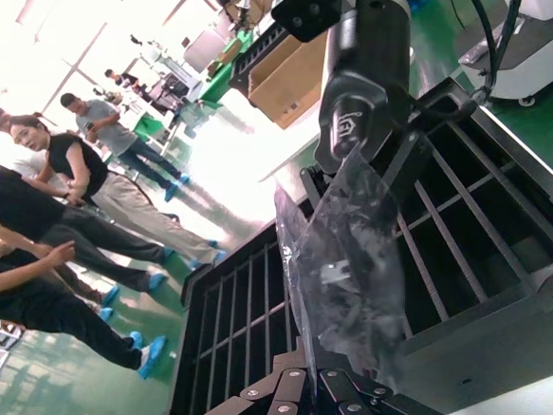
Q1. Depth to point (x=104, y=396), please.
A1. Estimated at 269.8 cm.

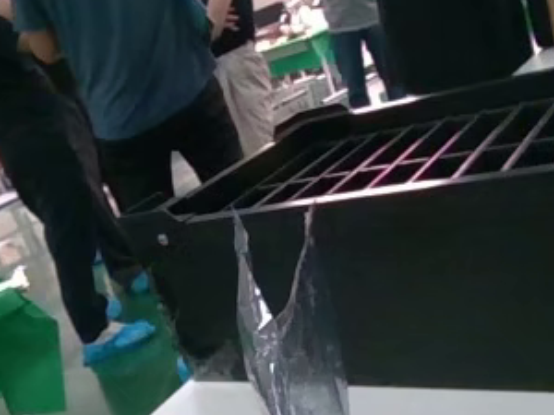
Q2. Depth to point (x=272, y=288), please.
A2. Estimated at 56.3 cm.

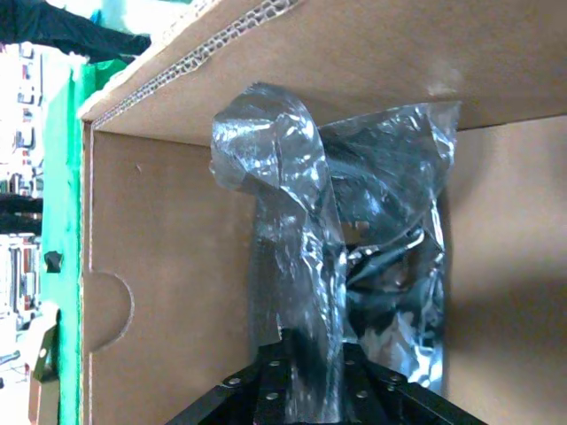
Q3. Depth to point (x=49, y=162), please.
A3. Estimated at 116.6 cm.

